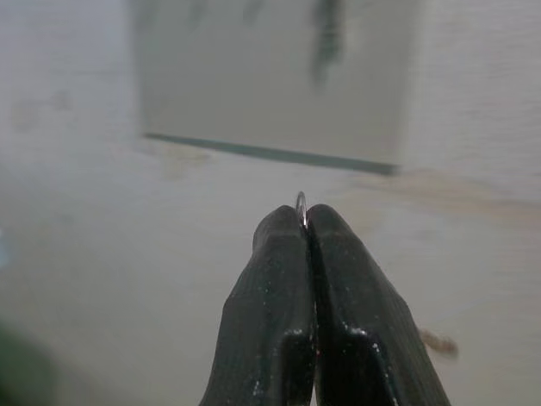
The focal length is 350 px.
am i right that pixel <323, 387> is further from camera than pixel <218, 212>
Answer:
no
am i right that pixel <357, 300> is further from camera than pixel <475, 152>
Answer:
no
am i right that pixel <284, 165> is further from camera than pixel <353, 121>
Answer:
yes
Can you tell how far pixel <402, 240> is from the camera?
Answer:
Measured from the camera, pixel <402, 240> is 31.0 centimetres away.
what is distance between pixel <357, 300> and pixel <402, 240>
Answer:
Pixel <357, 300> and pixel <402, 240> are 26.9 centimetres apart.
Pixel <475, 152> from pixel <218, 212>, distance?
Answer:
The straight-line distance between pixel <475, 152> and pixel <218, 212> is 26.1 centimetres.
